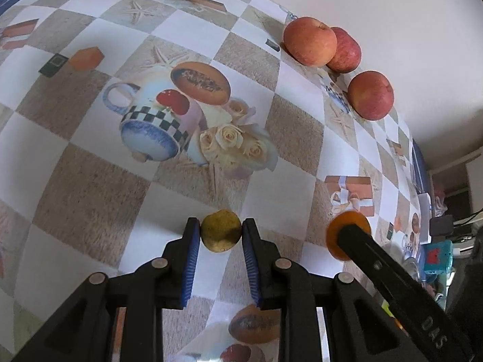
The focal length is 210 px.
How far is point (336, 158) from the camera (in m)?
0.200
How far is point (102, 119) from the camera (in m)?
0.128
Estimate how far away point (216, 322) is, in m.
0.117
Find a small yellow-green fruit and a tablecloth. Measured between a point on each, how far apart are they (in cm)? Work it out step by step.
Small yellow-green fruit: at (220, 235), depth ≈ 11.5 cm
Tablecloth: at (85, 188), depth ≈ 11.3 cm
Gap across the image ≈ 8.9 cm
Depth gap = 11.5 - 11.3 = 0.2 cm
Straight-line distance = √(gap across the image² + depth gap²) = √(8.9² + 0.2²) = 8.9 cm
